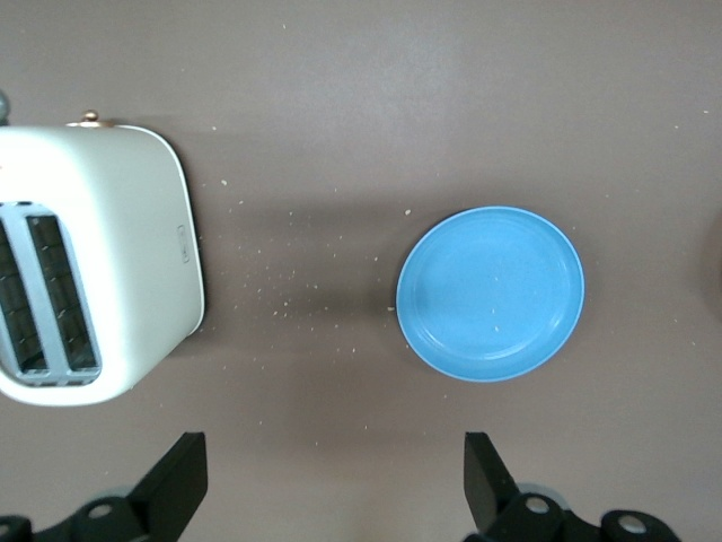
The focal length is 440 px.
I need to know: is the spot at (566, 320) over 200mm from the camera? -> yes
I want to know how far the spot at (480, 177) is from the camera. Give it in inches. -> 17.7in
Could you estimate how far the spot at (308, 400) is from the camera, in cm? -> 53.7cm
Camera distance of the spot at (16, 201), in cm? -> 31.0cm
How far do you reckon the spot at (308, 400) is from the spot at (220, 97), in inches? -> 14.0in
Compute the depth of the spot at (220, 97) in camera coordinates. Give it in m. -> 0.436m
